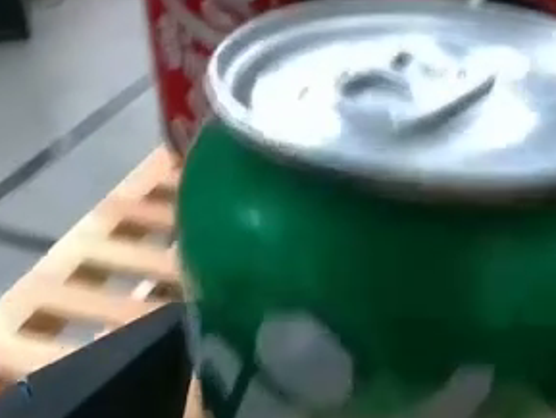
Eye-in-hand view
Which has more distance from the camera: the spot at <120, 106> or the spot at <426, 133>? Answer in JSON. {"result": "spot at <120, 106>"}
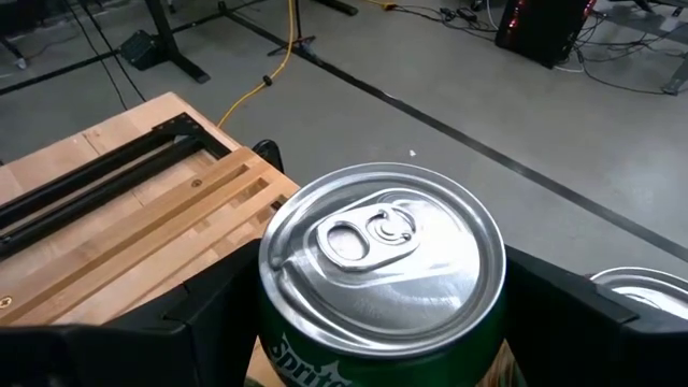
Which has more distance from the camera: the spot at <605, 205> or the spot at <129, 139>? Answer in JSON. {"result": "spot at <605, 205>"}
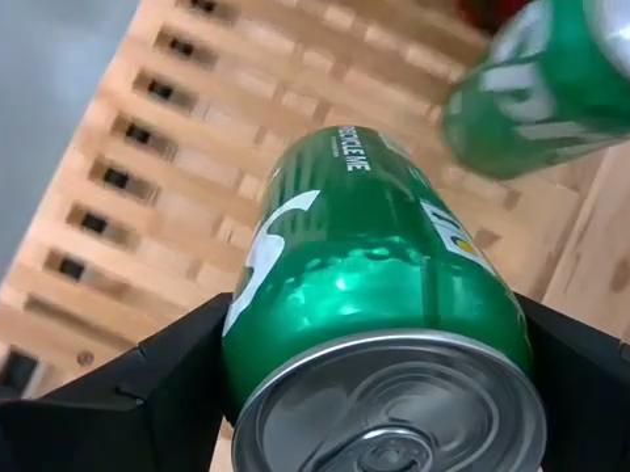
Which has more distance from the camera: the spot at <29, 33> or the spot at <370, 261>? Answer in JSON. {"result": "spot at <29, 33>"}
